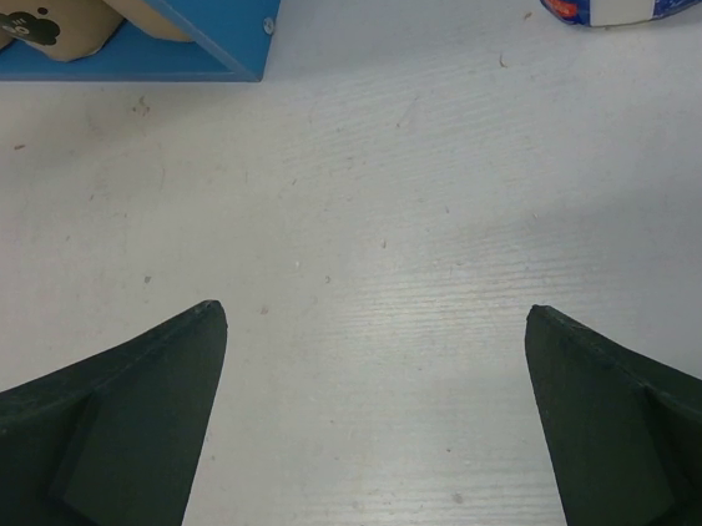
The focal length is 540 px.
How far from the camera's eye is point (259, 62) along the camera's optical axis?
1.135 feet

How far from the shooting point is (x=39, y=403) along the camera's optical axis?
0.268 ft

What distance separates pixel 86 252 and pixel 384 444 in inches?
9.93

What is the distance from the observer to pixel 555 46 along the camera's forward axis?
0.273 meters

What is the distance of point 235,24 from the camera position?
1.051 ft

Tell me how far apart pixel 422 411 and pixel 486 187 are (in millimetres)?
119

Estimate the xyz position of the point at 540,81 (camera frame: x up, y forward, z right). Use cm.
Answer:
(9.5, 27.3, 9.9)

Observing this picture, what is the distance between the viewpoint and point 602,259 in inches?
9.71

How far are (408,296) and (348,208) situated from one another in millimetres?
62

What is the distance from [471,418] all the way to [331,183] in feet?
0.494

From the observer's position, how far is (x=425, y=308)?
27.9cm

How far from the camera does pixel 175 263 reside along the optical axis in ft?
1.163

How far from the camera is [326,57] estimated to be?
332 mm

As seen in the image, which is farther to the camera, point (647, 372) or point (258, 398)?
point (258, 398)

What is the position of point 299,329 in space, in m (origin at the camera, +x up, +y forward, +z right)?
(-0.037, 0.308, -0.028)

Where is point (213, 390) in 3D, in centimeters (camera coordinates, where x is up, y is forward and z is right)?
(-3.2, 14.0, -3.4)

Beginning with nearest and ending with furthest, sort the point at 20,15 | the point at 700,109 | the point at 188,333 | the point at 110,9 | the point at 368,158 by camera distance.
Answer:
1. the point at 188,333
2. the point at 700,109
3. the point at 368,158
4. the point at 20,15
5. the point at 110,9

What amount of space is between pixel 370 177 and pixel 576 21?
0.440ft

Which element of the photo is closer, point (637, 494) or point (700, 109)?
point (637, 494)

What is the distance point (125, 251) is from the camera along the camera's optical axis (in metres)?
0.374

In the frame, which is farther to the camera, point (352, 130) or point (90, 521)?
point (352, 130)

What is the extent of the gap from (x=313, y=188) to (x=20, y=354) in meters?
0.252

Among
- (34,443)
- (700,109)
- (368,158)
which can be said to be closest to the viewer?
(34,443)
